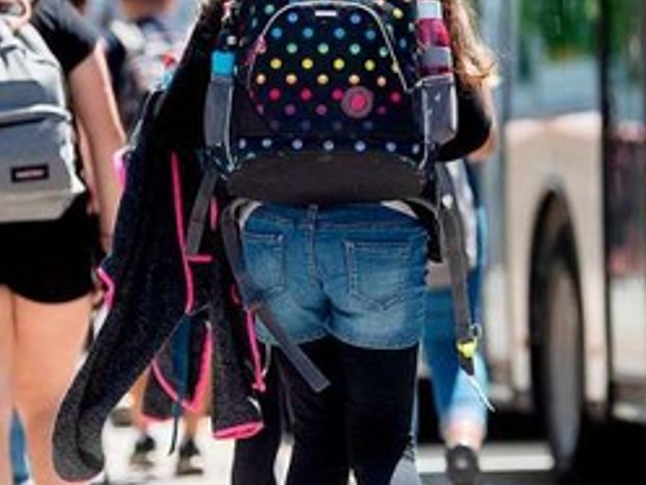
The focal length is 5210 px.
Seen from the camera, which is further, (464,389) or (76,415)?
(464,389)

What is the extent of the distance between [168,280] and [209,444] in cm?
1265

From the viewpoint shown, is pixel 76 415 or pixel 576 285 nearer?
pixel 76 415

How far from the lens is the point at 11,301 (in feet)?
43.5

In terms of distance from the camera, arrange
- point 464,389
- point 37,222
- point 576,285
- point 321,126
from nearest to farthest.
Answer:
point 321,126 < point 37,222 < point 464,389 < point 576,285

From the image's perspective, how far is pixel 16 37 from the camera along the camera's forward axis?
13.1 metres

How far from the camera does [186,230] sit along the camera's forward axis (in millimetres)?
11077

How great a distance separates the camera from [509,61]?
22.1 m

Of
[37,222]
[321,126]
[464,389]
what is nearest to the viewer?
[321,126]

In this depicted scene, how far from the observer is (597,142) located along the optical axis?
19895 millimetres

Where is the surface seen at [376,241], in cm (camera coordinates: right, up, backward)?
(11, 0, -1063)

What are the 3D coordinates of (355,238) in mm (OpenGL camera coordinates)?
(66, 8, -10605)

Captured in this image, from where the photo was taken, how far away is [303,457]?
35.5 ft

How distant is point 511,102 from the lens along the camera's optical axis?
22.1m

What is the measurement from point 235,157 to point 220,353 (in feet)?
2.65

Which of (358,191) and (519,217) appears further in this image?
(519,217)

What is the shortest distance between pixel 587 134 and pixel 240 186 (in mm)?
9695

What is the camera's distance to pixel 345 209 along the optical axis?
10643 millimetres

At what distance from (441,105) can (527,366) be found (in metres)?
11.1

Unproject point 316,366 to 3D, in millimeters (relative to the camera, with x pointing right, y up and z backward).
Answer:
(-13, -255, -10733)

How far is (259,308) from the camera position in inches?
420

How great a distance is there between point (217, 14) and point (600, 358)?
9238 millimetres

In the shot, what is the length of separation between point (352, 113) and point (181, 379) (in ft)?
4.66
